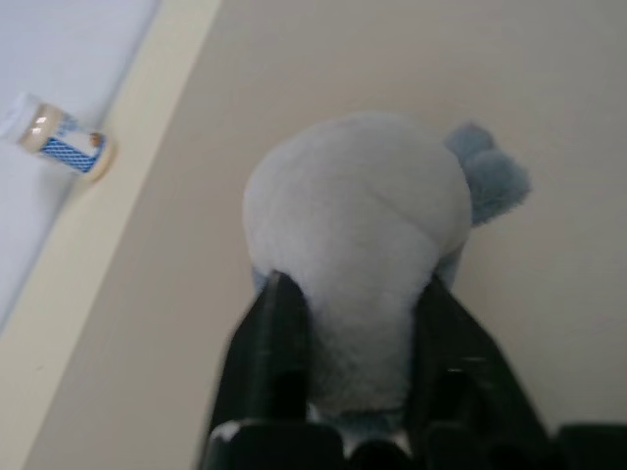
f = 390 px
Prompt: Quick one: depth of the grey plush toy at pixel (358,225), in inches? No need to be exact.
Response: 3 in.

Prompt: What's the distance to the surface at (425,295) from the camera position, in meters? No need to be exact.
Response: 0.08 m.

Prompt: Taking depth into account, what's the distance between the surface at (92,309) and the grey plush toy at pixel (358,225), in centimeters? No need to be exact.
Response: 40 cm.

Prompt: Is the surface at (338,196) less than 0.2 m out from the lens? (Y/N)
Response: Y.

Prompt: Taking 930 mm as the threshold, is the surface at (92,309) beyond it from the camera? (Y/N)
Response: N.

